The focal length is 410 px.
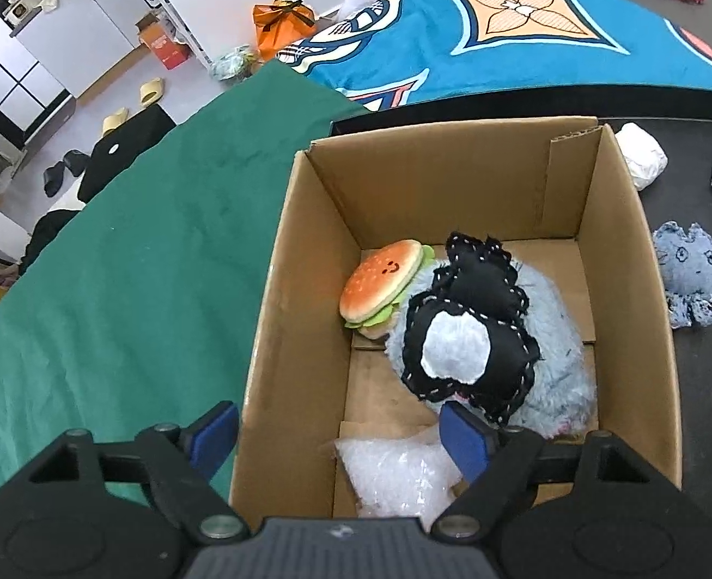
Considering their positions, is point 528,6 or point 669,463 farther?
point 528,6

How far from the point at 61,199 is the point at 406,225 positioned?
5.741 feet

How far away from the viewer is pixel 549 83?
303mm

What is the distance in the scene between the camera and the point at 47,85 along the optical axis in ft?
6.561

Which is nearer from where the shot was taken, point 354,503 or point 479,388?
point 479,388

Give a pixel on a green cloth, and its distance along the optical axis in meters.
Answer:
(127, 273), 0.363 meters

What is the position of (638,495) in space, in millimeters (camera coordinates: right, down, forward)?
(55, 38, 56)

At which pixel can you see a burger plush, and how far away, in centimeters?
[381,285], 20.3 centimeters

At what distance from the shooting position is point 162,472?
71 millimetres

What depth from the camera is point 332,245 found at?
22.3 centimetres

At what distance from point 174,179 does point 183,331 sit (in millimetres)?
193

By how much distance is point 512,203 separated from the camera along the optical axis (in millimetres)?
209

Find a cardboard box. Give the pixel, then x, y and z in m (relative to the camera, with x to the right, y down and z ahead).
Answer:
[291, 285], at (-0.028, -0.002, 0.175)

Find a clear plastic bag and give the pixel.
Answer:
[394,470]

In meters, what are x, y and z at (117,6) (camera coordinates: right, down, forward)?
(-1.323, -1.648, 1.592)

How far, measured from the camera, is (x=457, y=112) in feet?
0.953

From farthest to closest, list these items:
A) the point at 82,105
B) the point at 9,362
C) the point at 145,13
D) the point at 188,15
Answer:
the point at 82,105 → the point at 145,13 → the point at 188,15 → the point at 9,362

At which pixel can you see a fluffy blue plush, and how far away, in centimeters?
[558,383], 14.4 centimeters

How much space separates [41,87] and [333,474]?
10.714 ft

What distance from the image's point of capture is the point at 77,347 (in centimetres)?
35.1

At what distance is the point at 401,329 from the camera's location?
183 millimetres

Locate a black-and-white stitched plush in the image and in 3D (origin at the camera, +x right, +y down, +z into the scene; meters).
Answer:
[471, 334], at (0.042, 0.016, 0.141)

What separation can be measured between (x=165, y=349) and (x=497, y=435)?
11.24 inches
